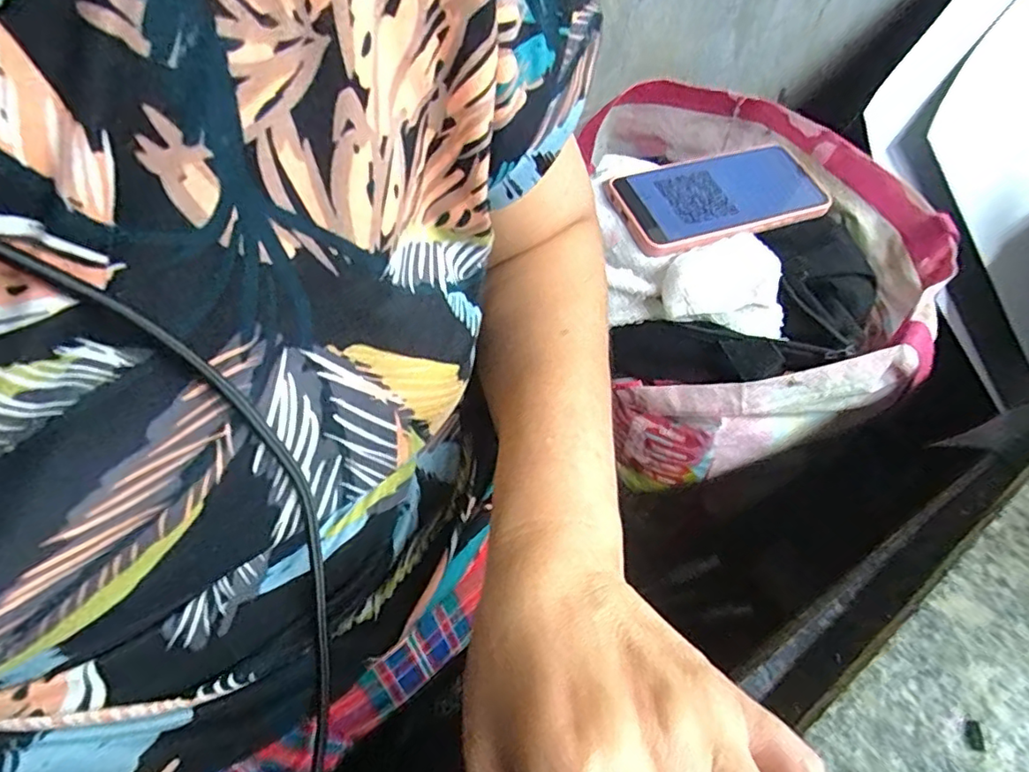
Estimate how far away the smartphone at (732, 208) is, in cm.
44.5
